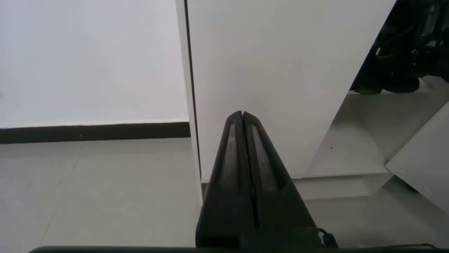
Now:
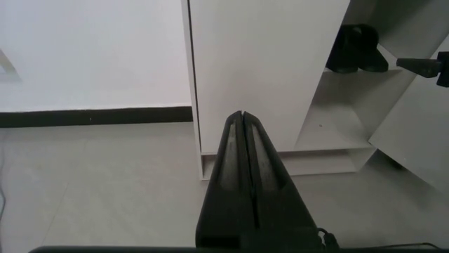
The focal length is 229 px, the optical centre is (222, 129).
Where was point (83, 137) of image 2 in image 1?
[73, 154]
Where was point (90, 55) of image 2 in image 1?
[78, 68]
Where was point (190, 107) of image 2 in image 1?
[188, 122]
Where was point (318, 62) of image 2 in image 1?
[340, 90]
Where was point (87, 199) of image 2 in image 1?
[74, 228]
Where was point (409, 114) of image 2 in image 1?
[439, 145]
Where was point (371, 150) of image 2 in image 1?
[387, 175]
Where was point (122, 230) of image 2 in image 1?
out of view
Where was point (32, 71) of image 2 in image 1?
[14, 84]
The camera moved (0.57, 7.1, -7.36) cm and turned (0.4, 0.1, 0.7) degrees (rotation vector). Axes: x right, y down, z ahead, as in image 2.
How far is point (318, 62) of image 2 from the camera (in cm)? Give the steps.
Match in image 1: (340, 90)
Lens distortion: small
Corrected for the turn = (340, 90) rotated by (-0.4, -0.1, -0.7) degrees = (339, 90)
Shift in y = 90 - 62 = 28 px
Pixels from centre = 90 - 129 = -39 px
Depth = (focal length · move down - pixels from centre · move ahead) / shift = (229 · 7.1 - (-39) · (-7.36)) / 28 = (1625.9 - 287.04) / 28 = 1338.86 / 28 = 47.8 cm
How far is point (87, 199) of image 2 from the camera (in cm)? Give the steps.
Match in image 1: (74, 228)
Lens distortion: small
Corrected for the turn = (74, 228) rotated by (-0.4, -0.1, -0.7) degrees = (74, 232)
Shift in y = 232 - 199 = 33 px
Pixels from centre = 232 - 129 = 103 px
Depth = (focal length · move down - pixels from centre · move ahead) / shift = (229 · 7.1 - 103 · (-7.36)) / 33 = (1625.9 - (-758.08)) / 33 = 2383.98 / 33 = 72.2 cm
